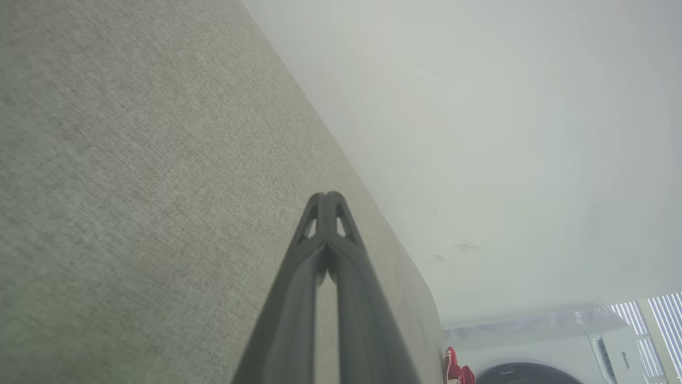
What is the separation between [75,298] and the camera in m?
0.114

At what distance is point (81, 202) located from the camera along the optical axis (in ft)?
0.400

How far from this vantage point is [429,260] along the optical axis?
0.951 metres

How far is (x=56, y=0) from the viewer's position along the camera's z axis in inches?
5.10

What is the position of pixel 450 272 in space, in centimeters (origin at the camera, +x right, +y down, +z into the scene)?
(38.9, 28.6, 98.0)

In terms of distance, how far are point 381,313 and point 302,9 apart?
60.7cm

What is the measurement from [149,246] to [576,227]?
3.324ft

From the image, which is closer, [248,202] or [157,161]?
[157,161]

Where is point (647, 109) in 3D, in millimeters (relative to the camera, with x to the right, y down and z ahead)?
(671, -178, 555)

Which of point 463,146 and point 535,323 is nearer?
point 463,146

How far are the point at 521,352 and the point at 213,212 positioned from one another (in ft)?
4.368

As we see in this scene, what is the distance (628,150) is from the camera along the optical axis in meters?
0.617

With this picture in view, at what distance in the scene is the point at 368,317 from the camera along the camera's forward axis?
0.063 meters

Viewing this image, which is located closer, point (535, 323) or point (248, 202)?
point (248, 202)

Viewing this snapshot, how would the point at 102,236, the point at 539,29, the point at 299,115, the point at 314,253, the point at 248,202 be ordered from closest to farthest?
the point at 314,253, the point at 102,236, the point at 248,202, the point at 299,115, the point at 539,29

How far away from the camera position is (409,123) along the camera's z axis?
0.645 metres

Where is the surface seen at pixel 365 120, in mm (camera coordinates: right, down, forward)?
(59, -172, 654)

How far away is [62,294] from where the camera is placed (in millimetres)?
110

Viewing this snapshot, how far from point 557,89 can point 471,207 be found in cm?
35.5

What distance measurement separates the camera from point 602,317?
1018 mm

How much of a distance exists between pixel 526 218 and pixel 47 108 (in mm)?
951

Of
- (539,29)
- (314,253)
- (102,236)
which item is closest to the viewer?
(314,253)

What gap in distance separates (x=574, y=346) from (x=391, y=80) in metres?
1.205
